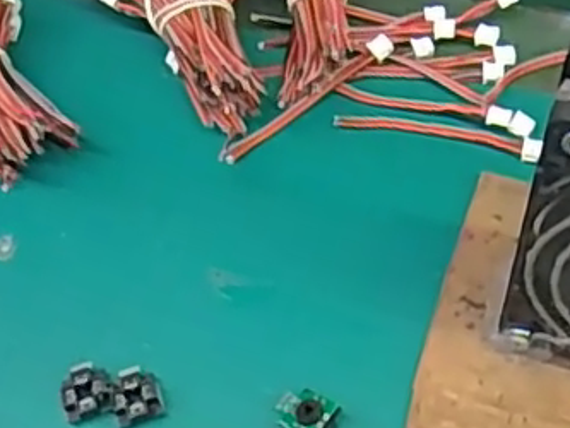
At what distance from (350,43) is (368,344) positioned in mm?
116

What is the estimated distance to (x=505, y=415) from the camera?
29.1 centimetres

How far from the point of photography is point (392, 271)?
32.4cm

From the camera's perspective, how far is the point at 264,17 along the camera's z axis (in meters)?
0.378

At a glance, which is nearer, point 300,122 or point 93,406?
point 93,406

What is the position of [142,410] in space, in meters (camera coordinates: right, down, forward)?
(-0.043, 0.059, 0.298)

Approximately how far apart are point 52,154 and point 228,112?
6.7 centimetres

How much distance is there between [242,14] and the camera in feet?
1.217

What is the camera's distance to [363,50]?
358mm

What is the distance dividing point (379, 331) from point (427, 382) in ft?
0.076

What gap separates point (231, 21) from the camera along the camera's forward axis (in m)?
0.354

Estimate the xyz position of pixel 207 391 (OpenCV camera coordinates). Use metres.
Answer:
(-0.024, 0.055, 0.304)

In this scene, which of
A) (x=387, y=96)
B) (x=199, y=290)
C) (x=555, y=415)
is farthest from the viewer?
(x=387, y=96)

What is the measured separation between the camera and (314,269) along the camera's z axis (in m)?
0.328

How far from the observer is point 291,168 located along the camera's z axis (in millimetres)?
348

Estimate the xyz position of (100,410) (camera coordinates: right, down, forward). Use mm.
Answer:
(-56, 59, 299)

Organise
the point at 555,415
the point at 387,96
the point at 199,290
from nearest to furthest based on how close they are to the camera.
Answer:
the point at 555,415
the point at 199,290
the point at 387,96

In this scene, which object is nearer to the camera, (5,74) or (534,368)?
(534,368)

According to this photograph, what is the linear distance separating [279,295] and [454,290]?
0.058m

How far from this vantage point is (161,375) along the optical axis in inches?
12.06

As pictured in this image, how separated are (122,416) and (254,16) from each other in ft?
0.537

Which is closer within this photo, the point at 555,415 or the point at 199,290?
the point at 555,415
